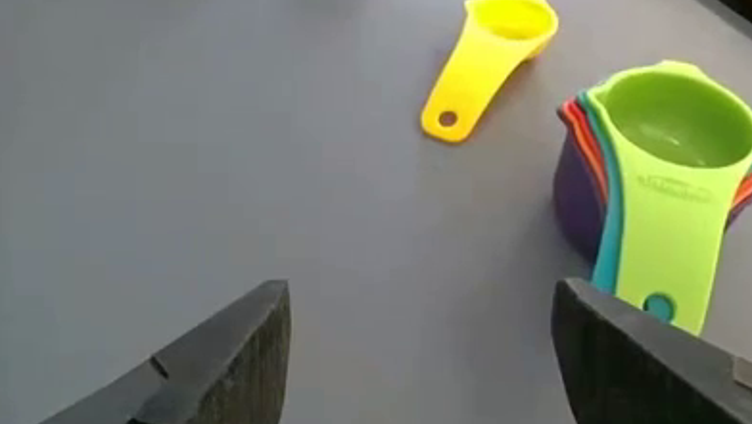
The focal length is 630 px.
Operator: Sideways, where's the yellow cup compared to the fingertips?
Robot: 75 millimetres right.
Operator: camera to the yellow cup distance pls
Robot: 410 millimetres.
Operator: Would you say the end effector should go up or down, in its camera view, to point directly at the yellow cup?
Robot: Up.
